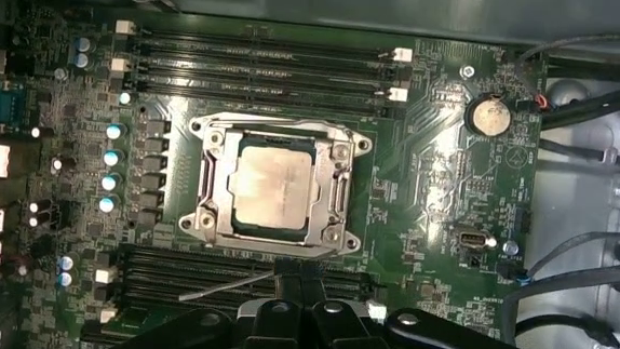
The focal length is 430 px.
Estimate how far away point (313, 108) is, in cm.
24.0
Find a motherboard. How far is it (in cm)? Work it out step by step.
Pixel: (213, 147)
Endpoints: (26, 185), (529, 220)
Span in the image = √((529 - 26)² + (220 - 185)²) = 504 px
Real span ≈ 28.7 cm
Depth = focal length · real span / span in the image = 430 · 28.7 / 504 = 24.5 cm
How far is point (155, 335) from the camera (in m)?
0.101
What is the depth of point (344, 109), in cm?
23.8
